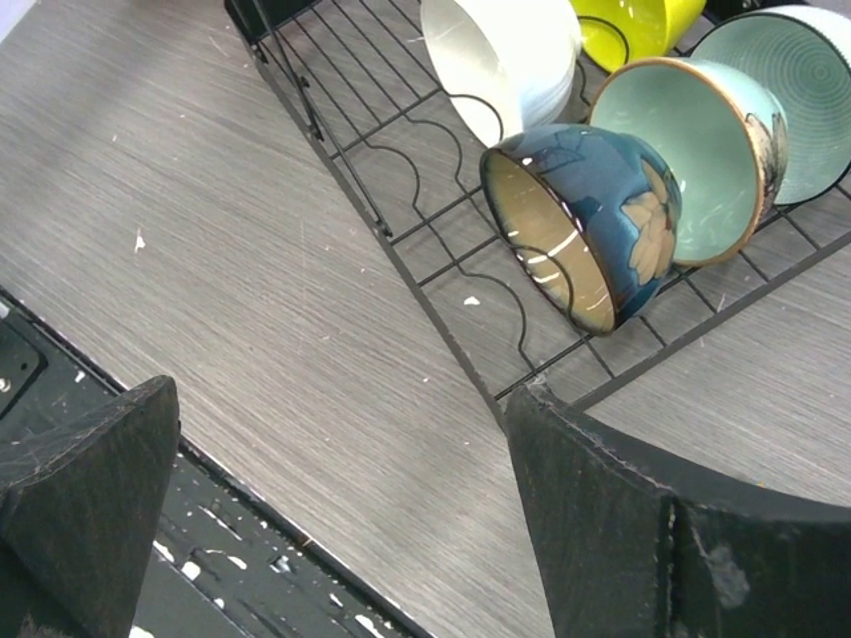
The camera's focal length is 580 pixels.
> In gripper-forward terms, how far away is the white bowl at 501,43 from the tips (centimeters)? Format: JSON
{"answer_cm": 24.1}
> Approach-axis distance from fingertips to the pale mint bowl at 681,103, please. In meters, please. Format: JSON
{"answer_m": 0.203}
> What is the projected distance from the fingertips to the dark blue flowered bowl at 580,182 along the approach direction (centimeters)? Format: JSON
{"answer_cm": 14.1}
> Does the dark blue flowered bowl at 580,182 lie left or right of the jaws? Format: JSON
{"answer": "right"}
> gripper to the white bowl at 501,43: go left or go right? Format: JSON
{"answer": "right"}
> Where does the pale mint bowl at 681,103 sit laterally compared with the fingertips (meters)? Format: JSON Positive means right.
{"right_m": 0.179}
